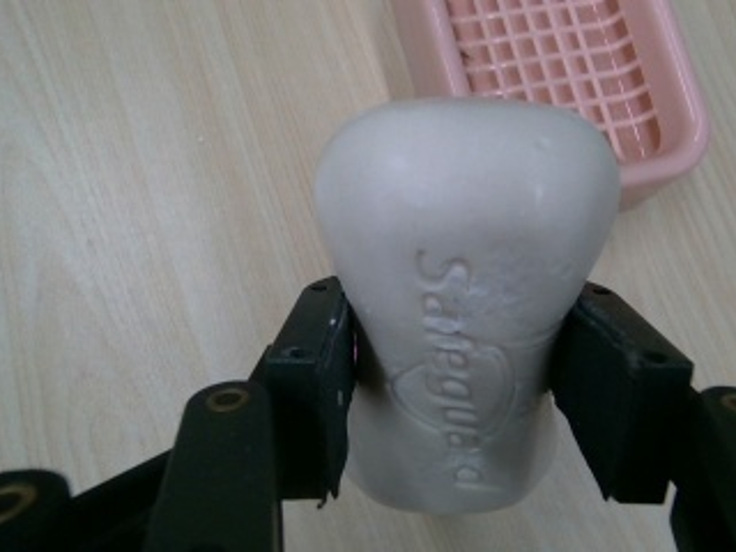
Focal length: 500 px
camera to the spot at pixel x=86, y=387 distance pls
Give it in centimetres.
About 16 cm.
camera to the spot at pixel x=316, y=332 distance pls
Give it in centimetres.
About 8 cm.
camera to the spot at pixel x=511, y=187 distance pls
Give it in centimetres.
About 7 cm.
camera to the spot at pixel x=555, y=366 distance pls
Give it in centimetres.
About 9 cm.
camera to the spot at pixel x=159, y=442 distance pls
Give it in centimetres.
About 16 cm.
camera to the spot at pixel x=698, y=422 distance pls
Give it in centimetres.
About 6 cm.
